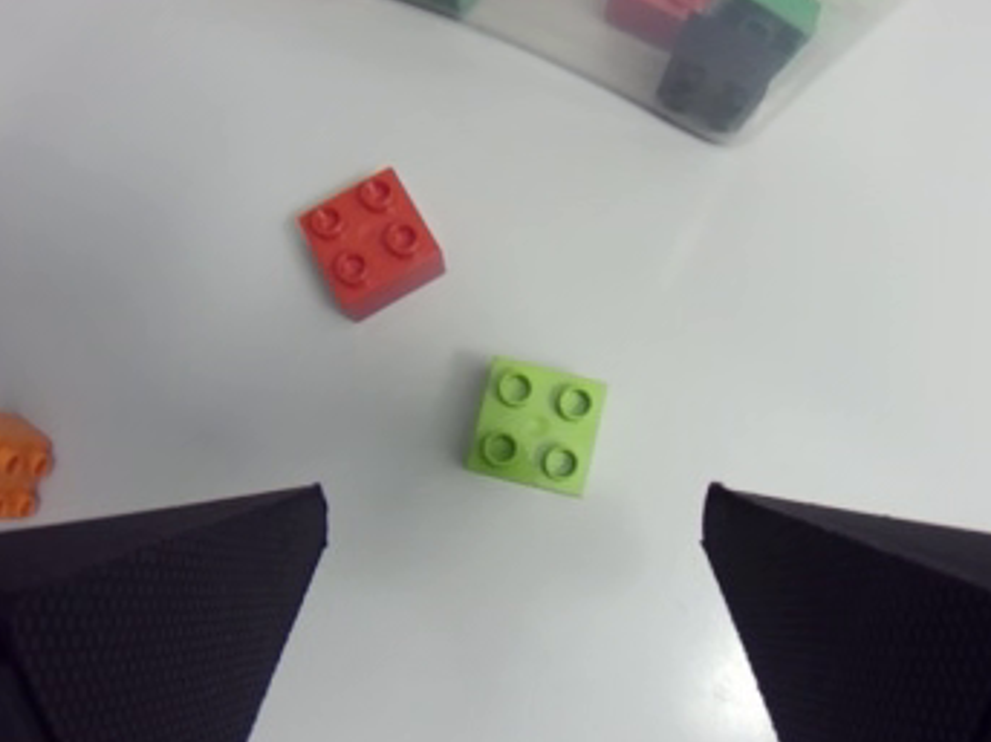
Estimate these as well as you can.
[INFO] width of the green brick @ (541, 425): 1.2 inches.
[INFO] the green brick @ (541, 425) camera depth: 6.7 inches.
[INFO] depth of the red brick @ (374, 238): 7.0 inches.
